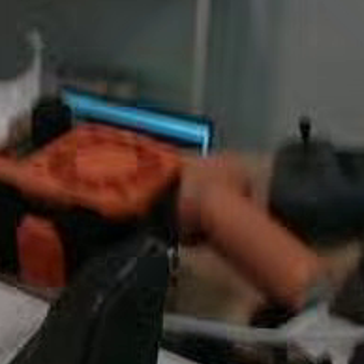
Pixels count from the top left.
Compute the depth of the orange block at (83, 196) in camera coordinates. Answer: 335 mm
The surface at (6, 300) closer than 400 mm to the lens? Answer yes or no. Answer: Yes
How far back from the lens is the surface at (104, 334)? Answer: 84 mm
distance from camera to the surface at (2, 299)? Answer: 255 mm
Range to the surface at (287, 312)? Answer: 376 mm
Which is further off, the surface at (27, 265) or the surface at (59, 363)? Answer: The surface at (27, 265)
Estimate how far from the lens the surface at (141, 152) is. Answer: 370 mm
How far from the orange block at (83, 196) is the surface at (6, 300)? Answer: 87 mm
